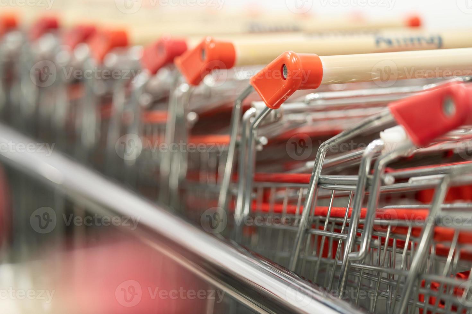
1. Would the red plastic handle grip at pixel (287, 78) make it through a 0.03 metres-wide passage? Reply YES or NO.
NO
2. I want to know how far the red plastic handle grip at pixel (287, 78) is from the camera. In m, please. Reply in plain English.
Estimated at 0.753 metres.
